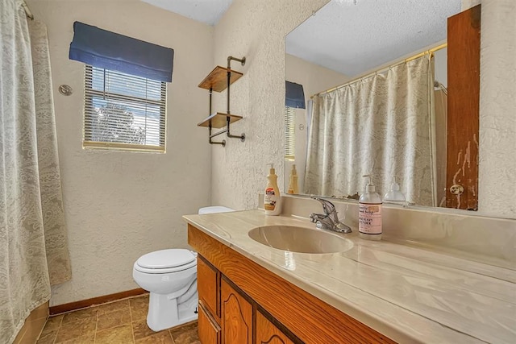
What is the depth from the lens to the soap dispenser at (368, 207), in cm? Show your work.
Edge pixels: (370, 175), (370, 239)
True size across the view ≈ 22.0 cm
Size in pixels = 239 - 175 = 64 px
Focal length ≈ 230 px
Distance from the camera = focal length × true size / size in pixels = 230 × 22.0 / 64 = 79.1 cm
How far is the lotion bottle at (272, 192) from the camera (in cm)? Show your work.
Edge pixels: (272, 164), (272, 215)
True size across the view ≈ 27.5 cm
Size in pixels = 215 - 164 = 51 px
Distance from the camera = focal length × true size / size in pixels = 230 × 27.5 / 51 = 124.0 cm
